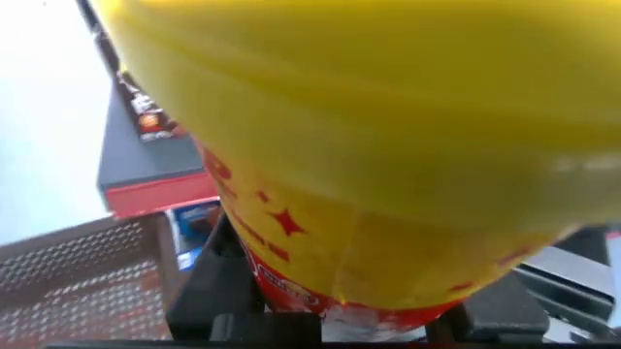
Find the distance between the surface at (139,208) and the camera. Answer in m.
0.390 m
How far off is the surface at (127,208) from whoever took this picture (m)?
0.385 m
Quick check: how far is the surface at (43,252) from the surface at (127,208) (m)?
0.111 m
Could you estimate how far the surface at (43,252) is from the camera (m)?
0.378 m
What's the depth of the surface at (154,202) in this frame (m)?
0.393 m
